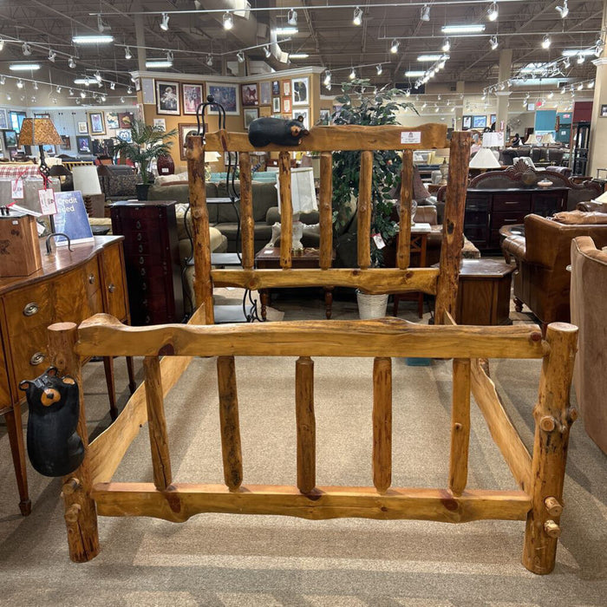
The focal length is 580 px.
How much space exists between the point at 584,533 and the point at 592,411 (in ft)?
2.29

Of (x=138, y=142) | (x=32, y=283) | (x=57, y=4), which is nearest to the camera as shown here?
(x=32, y=283)

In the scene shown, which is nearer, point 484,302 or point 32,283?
point 32,283

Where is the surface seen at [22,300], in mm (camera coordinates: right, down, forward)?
(-1088, -12, 2242)

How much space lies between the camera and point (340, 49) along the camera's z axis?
18.9 meters

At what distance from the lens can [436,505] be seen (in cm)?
178

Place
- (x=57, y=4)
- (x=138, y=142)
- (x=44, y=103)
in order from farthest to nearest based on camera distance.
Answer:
(x=44, y=103)
(x=57, y=4)
(x=138, y=142)

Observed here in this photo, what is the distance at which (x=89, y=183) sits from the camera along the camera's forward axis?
389 cm

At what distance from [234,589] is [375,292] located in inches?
76.7

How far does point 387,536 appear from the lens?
2.12 metres

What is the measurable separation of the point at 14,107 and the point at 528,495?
23.9m

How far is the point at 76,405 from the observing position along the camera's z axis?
1.67 meters

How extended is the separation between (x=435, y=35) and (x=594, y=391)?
1478cm

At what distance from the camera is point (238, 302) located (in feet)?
17.9

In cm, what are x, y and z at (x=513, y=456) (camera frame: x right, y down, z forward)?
(74, 54, 204)

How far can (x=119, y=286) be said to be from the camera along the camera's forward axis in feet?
11.0

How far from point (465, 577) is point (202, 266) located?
2.11 metres

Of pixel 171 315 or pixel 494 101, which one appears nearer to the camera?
pixel 171 315

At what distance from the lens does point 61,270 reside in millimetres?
2496

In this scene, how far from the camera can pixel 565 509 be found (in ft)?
7.54

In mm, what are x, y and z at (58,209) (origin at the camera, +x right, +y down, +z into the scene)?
(-1307, -502, 3094)

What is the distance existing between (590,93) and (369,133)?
94.6 ft

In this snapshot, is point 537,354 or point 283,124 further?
point 283,124
